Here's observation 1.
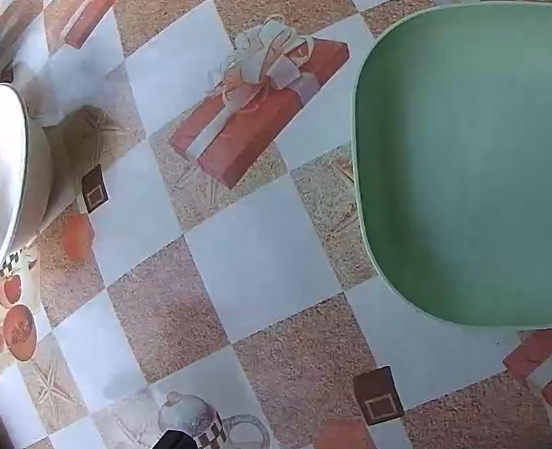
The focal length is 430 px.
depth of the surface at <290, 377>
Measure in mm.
197 millimeters
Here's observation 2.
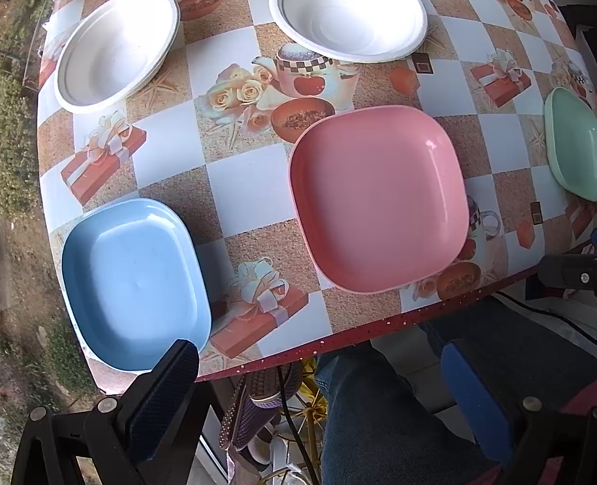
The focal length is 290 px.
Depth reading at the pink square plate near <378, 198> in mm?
232 millimeters
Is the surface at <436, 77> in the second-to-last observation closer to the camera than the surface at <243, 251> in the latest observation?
yes
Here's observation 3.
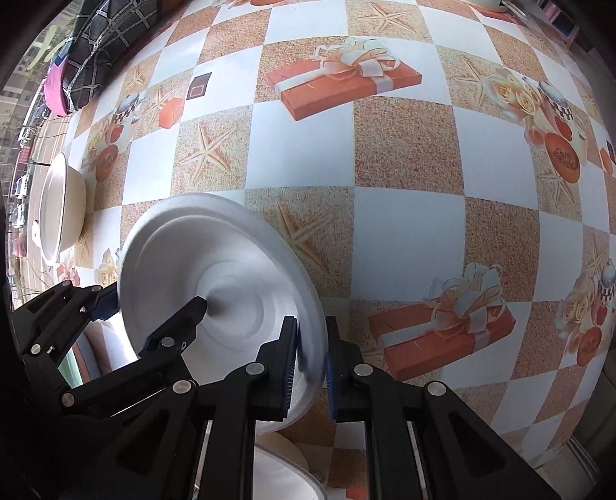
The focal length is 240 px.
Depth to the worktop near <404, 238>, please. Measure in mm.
122 millimeters
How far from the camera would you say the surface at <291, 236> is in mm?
134 millimeters
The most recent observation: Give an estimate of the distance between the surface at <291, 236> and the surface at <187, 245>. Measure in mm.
62 millimeters
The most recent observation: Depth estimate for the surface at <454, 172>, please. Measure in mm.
112 millimeters
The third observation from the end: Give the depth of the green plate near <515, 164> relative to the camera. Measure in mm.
165 millimeters
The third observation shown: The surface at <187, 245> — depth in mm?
124 millimeters
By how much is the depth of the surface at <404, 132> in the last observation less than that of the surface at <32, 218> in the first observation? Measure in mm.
113 millimeters
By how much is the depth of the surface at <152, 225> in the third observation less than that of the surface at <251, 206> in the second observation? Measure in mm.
130 millimeters
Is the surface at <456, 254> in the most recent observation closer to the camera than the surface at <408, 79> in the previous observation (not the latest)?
yes
